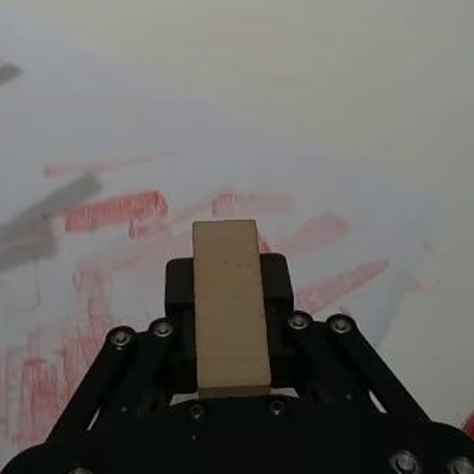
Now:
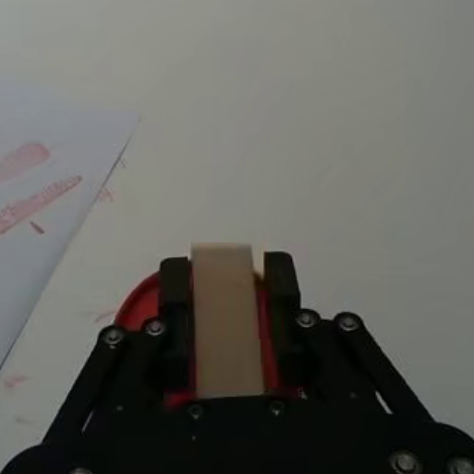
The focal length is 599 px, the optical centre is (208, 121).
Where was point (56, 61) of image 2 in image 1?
[342, 122]
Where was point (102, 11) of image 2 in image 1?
[384, 70]
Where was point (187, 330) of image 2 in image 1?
on the gripper
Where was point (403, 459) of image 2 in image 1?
on the gripper
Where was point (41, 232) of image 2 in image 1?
hidden
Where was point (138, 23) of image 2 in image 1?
[426, 88]
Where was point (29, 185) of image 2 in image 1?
[332, 263]
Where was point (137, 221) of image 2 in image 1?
[454, 324]
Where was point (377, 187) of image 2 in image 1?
out of view
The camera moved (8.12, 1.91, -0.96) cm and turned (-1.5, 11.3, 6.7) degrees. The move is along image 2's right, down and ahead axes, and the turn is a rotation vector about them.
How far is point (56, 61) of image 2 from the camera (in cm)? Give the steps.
In image 1: (342, 122)
Lens distortion: small
Corrected for the turn = (342, 122) rotated by (1.5, -11.3, -6.7) degrees = (220, 98)
Parallax in x = 220 - 56 = 164 px
Pixels from centre = 220 - 208 = 12 px
Depth = (focal length * move right - pixels from centre * move ahead) / parallax = (599 * 8.12 - 12 * (-0.96)) / 164 = (4863.88 - (-11.52)) / 164 = 4875.4 / 164 = 29.7 cm
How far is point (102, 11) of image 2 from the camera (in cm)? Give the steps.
In image 1: (384, 70)
Lens distortion: small
Corrected for the turn = (384, 70) rotated by (1.5, -11.3, -6.7) degrees = (254, 43)
Parallax in x = 254 - 102 = 152 px
Pixels from centre = 254 - 208 = 46 px
Depth = (focal length * move right - pixels from centre * move ahead) / parallax = (599 * 8.12 - 46 * (-0.96)) / 152 = (4863.88 - (-44.16)) / 152 = 4908.04 / 152 = 32.3 cm
